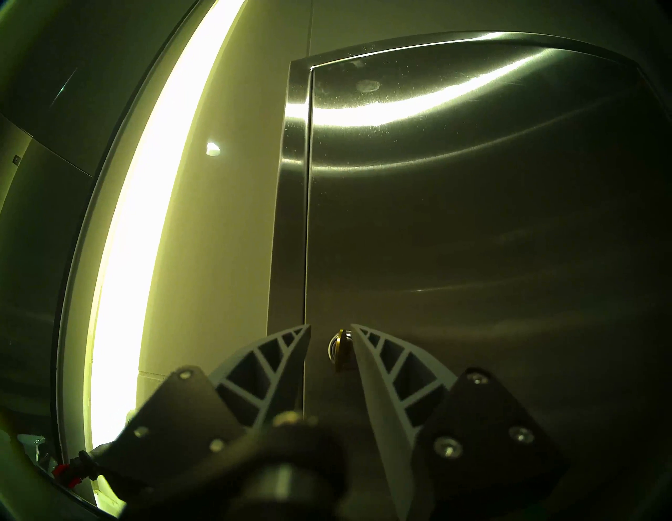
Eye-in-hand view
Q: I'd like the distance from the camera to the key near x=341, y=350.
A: 14.7 cm.
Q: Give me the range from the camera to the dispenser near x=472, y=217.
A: 15.5 cm.
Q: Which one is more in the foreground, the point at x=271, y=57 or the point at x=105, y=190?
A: The point at x=105, y=190.
